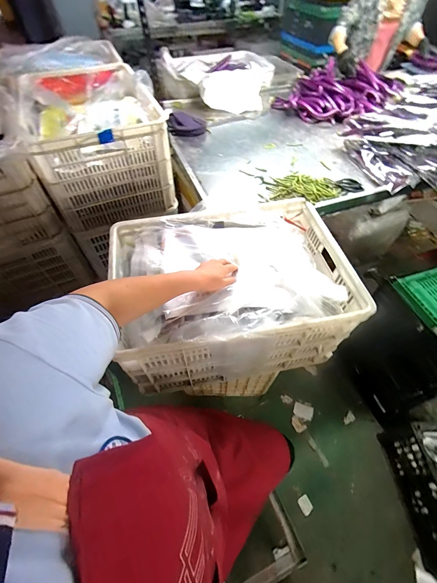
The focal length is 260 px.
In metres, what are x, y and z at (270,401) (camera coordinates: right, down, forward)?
(0.268, 0.571, 1.361)

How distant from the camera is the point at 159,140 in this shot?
821 millimetres

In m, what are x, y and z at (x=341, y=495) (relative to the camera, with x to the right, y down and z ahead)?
(0.533, 0.881, 1.134)

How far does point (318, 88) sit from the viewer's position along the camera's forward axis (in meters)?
1.212

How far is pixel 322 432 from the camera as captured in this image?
1296 millimetres

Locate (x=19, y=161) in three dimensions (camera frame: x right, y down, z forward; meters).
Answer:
(-0.559, -0.365, 0.738)

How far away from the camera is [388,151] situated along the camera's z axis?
1022 mm

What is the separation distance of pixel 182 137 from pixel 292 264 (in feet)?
3.100

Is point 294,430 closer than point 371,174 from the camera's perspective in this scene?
No

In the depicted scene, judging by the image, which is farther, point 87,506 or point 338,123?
point 338,123

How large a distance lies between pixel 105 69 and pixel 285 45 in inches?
60.49

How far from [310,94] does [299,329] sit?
125.3cm

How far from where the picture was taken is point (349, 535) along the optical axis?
106.4 centimetres

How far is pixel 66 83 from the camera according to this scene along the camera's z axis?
111.2cm

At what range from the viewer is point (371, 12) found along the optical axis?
1358mm

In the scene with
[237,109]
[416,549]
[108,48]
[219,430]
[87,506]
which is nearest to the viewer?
[87,506]

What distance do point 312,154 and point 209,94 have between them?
2.054 feet

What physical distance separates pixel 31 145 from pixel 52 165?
82 millimetres

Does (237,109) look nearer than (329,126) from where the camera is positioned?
No

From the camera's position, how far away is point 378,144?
1043 mm

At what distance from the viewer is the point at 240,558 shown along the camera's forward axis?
967 millimetres

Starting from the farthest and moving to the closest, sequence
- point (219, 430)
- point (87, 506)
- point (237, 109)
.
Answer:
point (237, 109) > point (219, 430) > point (87, 506)

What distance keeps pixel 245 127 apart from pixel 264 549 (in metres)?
1.801
